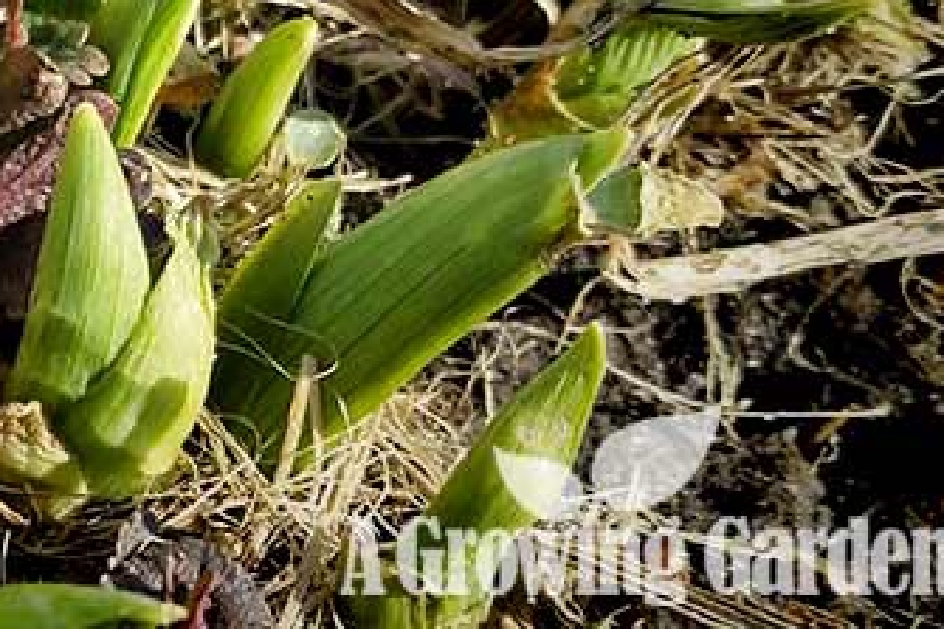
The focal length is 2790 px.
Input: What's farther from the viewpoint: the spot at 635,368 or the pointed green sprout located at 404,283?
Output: The spot at 635,368
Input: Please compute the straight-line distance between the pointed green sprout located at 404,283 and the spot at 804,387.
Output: ~100 mm
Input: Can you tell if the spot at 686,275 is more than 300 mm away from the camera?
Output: Yes
